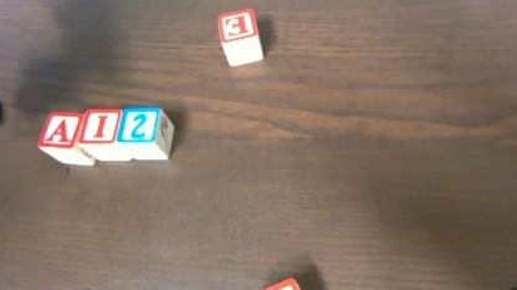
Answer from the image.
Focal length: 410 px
Direction check: does moving the pale block at pixel (x=146, y=128) to the cube at pixel (x=239, y=30) mean going left or right in the image?
Right.
Would you say the pale block at pixel (x=146, y=128) is narrower than 70 millimetres? (yes/no)
Yes.
Vertically in the frame, which direction is the cube at pixel (x=239, y=30) from the letter block at pixel (x=99, y=142): down or up?
Up.
Compared with the letter block at pixel (x=99, y=142), is the cube at pixel (x=239, y=30) on the right or the left in the picture?
Right.
Toward the cube at pixel (x=239, y=30), does the pale block at pixel (x=146, y=128) need to move up or down in the image?
Up.
Assess: is the cube at pixel (x=239, y=30) narrow enough for a finger spread of 67 millimetres? (yes/no)
Yes.
